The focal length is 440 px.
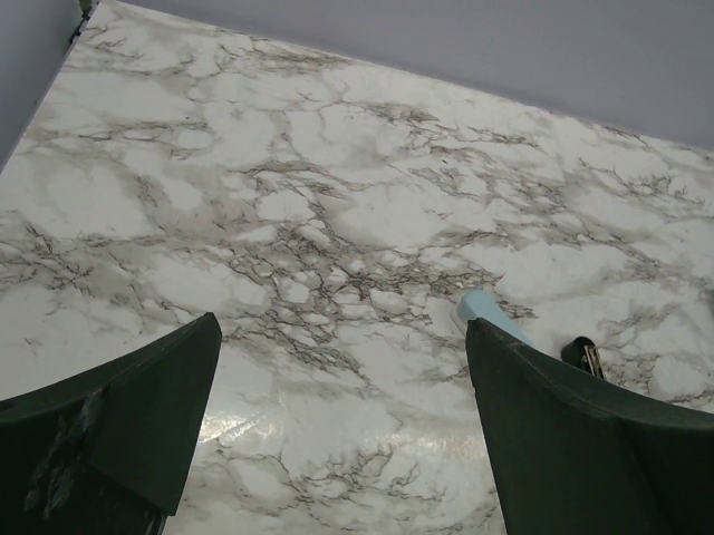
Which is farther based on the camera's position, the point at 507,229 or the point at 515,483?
the point at 507,229

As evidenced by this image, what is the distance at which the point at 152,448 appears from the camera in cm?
10.2

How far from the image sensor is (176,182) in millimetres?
444

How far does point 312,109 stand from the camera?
0.526 meters

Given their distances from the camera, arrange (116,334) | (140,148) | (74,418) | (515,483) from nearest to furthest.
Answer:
(74,418) → (515,483) → (116,334) → (140,148)

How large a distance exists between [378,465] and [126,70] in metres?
0.498

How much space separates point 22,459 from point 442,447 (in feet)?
1.216

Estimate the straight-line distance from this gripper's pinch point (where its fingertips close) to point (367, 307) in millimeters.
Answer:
282

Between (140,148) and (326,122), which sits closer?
(140,148)

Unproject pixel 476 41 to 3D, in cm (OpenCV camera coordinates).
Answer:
(15.0, -29.6, 55.6)

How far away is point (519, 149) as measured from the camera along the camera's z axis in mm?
576

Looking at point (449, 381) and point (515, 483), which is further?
point (449, 381)

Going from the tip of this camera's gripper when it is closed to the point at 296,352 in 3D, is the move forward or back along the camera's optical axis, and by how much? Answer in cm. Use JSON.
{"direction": "forward", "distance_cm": 24.7}

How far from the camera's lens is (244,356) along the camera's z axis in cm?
38.5

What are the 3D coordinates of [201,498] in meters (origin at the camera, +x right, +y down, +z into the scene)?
(-0.122, 0.174, 0.332)

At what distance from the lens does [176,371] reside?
4.54 inches

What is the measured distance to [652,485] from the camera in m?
0.057

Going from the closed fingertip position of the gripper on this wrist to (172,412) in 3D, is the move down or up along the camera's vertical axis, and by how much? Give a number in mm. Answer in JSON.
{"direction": "down", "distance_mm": 18}

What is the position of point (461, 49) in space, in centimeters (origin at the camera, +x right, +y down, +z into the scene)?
(13.2, -29.2, 56.7)

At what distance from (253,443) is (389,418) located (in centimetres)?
11.9

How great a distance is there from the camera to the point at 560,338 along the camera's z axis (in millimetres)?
465

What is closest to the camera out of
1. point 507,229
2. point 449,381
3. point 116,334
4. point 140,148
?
point 116,334

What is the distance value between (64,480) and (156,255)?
0.366m

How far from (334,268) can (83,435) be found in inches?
14.45

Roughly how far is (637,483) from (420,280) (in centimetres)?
39.9

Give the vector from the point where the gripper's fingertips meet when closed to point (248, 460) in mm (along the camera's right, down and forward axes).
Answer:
(-84, 133, 201)

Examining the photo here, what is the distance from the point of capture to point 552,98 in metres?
0.621
